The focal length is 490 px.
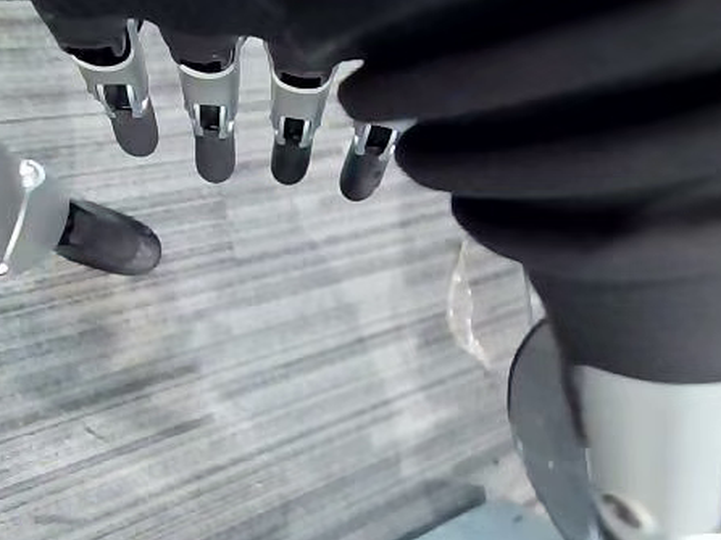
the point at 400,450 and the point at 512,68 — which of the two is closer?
the point at 512,68

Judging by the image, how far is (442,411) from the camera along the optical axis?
76.5 centimetres

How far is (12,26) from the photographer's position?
447 mm

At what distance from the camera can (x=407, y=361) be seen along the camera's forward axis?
0.725m

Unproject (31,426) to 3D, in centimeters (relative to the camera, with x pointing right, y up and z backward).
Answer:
(-33.9, -16.1, -48.6)

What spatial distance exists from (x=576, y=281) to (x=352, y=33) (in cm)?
6.0

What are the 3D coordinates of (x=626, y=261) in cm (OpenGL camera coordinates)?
(4.2, 0.1, -8.2)

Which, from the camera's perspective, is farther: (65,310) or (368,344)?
(368,344)

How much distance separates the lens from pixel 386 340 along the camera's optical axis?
0.704 m

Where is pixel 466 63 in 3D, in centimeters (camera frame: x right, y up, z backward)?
(1.2, 2.4, -5.7)

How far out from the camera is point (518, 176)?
0.076m

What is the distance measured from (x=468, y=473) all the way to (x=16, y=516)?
60.8 centimetres

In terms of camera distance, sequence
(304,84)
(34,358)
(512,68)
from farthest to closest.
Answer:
(34,358), (304,84), (512,68)

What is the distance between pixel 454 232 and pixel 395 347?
0.634 feet

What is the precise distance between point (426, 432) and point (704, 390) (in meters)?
0.686

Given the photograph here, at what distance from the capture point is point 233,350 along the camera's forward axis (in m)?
0.589

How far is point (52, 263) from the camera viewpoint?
484mm

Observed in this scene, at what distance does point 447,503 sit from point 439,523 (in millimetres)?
30

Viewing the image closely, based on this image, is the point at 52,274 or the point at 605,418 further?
the point at 52,274

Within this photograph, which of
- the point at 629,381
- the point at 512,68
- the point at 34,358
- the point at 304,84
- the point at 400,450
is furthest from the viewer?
the point at 400,450

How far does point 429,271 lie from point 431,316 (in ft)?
0.221

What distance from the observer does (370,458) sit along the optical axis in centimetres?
70.4

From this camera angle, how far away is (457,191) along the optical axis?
9.0 centimetres
